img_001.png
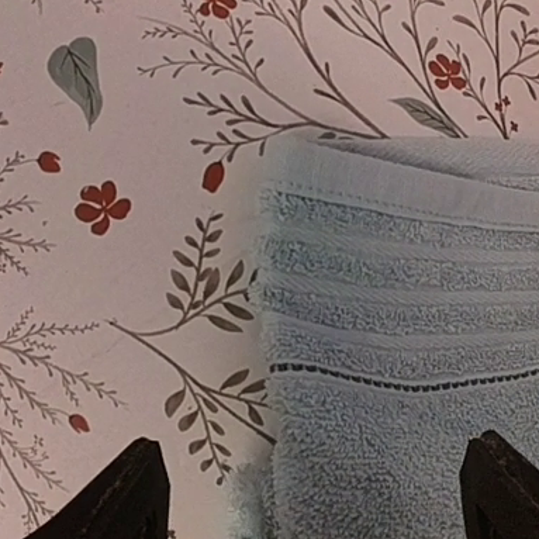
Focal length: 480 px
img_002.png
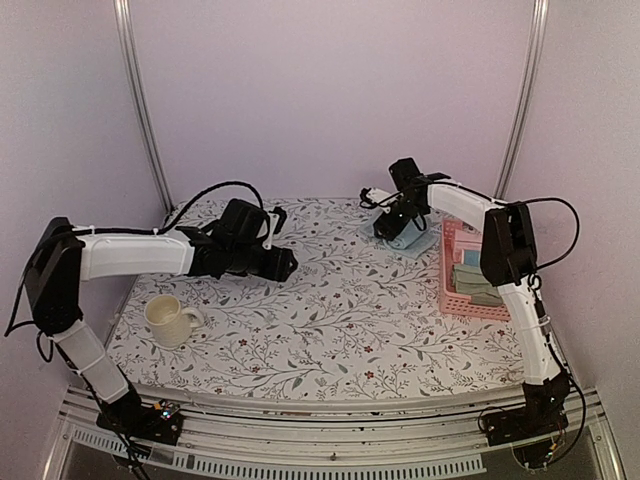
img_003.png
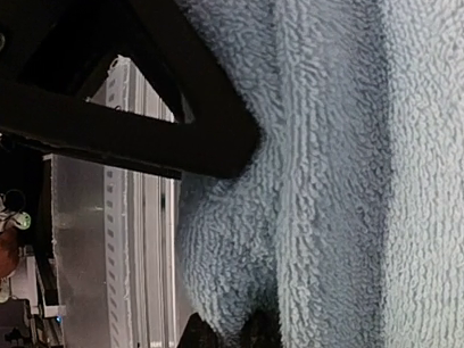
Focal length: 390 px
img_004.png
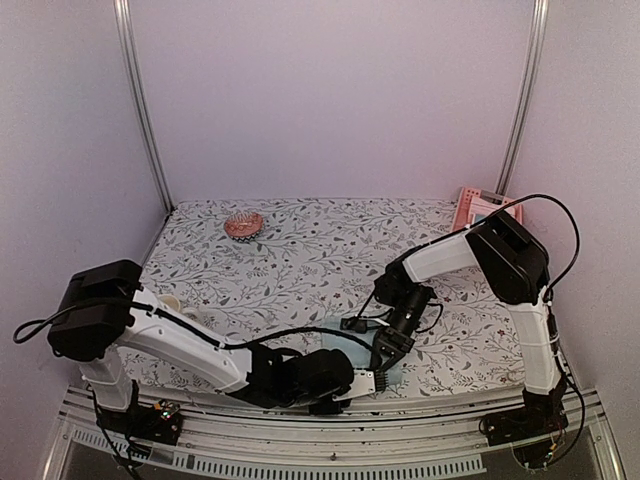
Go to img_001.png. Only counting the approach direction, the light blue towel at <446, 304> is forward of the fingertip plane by 6.7 centimetres.
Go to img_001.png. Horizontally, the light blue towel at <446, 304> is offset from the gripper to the right.
